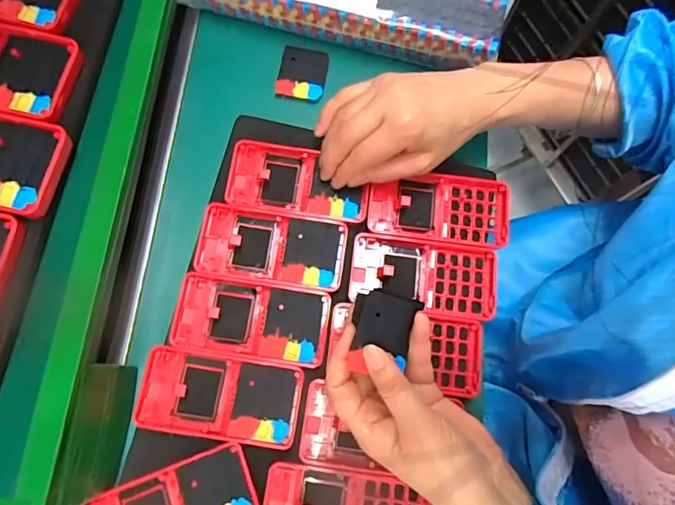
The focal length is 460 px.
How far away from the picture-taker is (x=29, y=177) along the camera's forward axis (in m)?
0.290

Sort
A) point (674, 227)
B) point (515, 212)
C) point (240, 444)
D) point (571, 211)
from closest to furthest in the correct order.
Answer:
point (674, 227) → point (240, 444) → point (571, 211) → point (515, 212)

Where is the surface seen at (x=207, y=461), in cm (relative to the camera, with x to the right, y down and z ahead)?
(-9.8, 15.7, 34.5)

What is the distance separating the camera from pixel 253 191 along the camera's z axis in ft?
1.365

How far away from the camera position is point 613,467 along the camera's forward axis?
0.892 feet

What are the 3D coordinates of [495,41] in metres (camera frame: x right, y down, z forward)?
(0.144, -0.193, 0.420)

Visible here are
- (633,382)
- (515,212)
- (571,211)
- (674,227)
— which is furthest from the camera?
(515,212)

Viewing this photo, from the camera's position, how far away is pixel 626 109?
0.385 metres

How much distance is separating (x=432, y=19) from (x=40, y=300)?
39.6 centimetres

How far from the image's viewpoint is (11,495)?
25.8 cm

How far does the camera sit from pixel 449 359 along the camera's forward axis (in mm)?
378

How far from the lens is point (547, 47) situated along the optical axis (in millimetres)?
945

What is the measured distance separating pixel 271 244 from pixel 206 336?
0.305 feet

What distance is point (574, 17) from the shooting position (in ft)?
2.710

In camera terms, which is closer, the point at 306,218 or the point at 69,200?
the point at 69,200

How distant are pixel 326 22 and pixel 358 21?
32 millimetres

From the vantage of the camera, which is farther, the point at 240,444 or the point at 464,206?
the point at 464,206

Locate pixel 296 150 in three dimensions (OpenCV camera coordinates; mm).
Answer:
(-37, -92, 413)

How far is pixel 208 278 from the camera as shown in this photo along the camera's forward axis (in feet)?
1.245

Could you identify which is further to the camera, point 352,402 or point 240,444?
point 240,444

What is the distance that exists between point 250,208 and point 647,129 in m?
0.348

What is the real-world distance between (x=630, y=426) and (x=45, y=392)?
0.349 m

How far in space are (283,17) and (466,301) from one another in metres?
0.320
